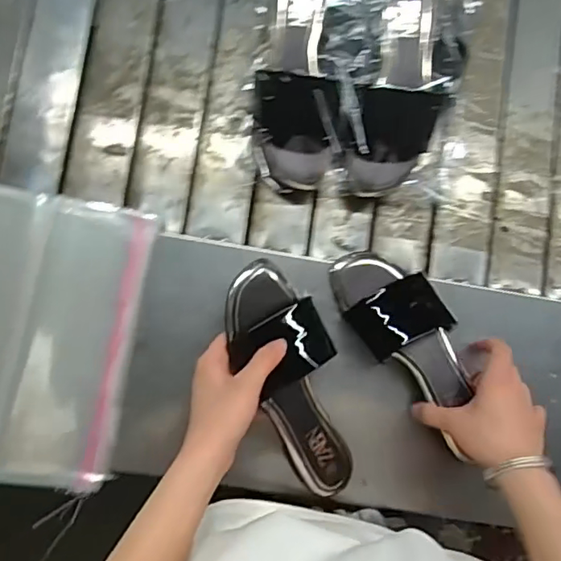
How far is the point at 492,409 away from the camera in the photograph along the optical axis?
486 millimetres

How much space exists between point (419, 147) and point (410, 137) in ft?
0.070

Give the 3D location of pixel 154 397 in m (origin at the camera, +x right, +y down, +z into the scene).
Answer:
(-0.125, 0.115, 0.546)

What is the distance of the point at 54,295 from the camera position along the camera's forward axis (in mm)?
518

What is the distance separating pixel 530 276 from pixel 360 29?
0.323m

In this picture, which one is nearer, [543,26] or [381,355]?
[381,355]

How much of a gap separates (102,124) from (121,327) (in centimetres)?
21.7

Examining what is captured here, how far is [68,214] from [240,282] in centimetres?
18.1

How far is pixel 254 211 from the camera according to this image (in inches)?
23.01

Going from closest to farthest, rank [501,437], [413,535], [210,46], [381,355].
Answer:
[413,535], [501,437], [381,355], [210,46]

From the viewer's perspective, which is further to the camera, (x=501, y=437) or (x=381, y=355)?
(x=381, y=355)

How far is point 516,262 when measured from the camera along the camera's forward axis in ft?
1.996

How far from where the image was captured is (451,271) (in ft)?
1.959

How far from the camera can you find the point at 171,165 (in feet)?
1.885

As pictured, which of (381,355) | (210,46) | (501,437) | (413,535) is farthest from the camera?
(210,46)

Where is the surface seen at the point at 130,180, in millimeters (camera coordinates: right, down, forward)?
(-159, -106, 574)

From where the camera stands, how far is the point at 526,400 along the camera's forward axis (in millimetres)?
517

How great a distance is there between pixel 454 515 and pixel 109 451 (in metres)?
0.339

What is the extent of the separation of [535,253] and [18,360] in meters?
0.548

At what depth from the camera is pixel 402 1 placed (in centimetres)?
54.4

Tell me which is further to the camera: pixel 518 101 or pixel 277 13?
pixel 518 101

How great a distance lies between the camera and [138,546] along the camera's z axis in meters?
0.373

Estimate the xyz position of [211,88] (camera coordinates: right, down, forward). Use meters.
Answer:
(-0.075, -0.208, 0.583)
